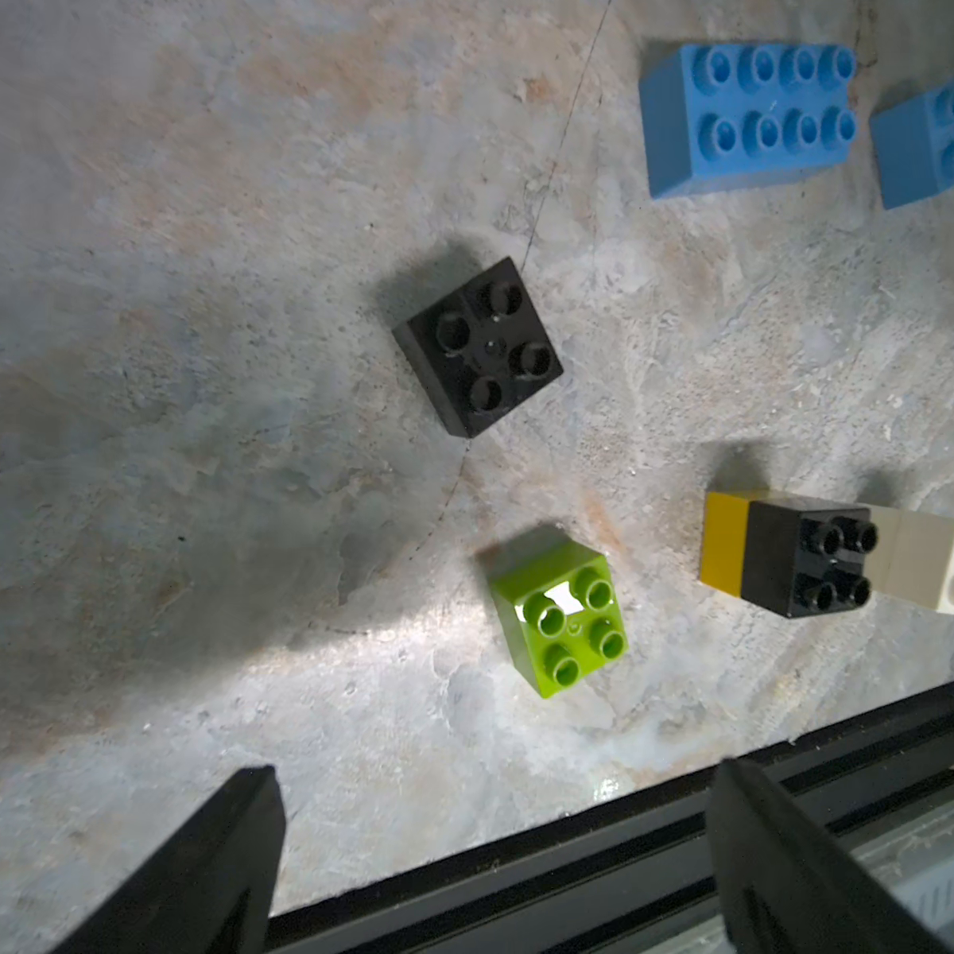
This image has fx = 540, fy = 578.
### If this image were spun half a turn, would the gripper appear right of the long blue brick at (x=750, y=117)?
Yes

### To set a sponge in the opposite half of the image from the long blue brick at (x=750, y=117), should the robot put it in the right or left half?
Left

